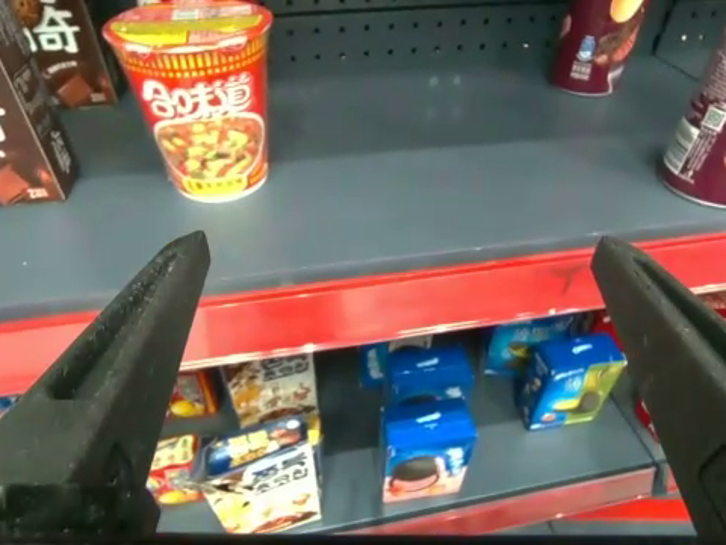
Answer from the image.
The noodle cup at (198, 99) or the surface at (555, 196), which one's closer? The noodle cup at (198, 99).
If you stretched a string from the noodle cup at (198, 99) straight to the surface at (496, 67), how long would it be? Roughly 14.0 inches.
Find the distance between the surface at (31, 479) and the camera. Roughly 2.4 inches.
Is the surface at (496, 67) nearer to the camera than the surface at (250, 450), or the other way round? The surface at (250, 450).
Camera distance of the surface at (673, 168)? Roughly 14.1 inches.
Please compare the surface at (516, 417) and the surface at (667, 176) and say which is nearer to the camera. The surface at (667, 176).
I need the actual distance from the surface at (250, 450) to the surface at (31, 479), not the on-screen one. Roughly 16.1 inches.
